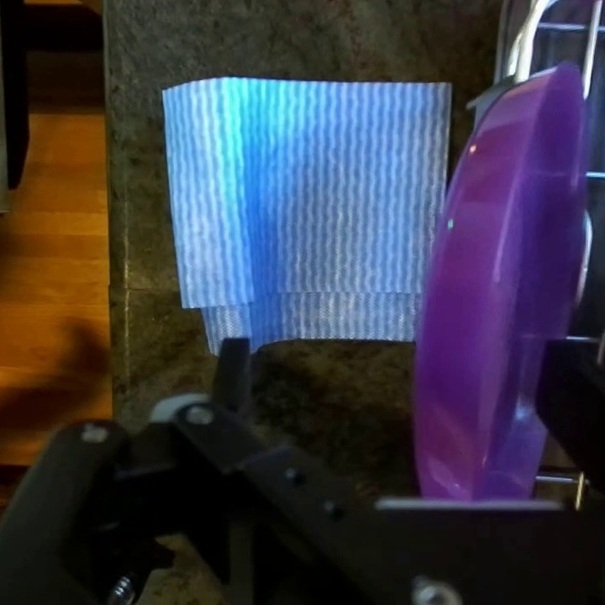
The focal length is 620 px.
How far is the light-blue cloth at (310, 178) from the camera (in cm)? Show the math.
Real size ≈ 16.1 cm
Edge pixels: (306, 81), (319, 339)
Apparent size = √((319 − 306)² + (339 − 81)²) = 258 px
Distance from the camera = focal length × real size / apparent size = 620 × 16.1 / 258 = 38.7 cm
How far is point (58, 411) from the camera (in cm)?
143.3
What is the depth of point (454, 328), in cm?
17.1
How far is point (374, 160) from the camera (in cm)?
37.9
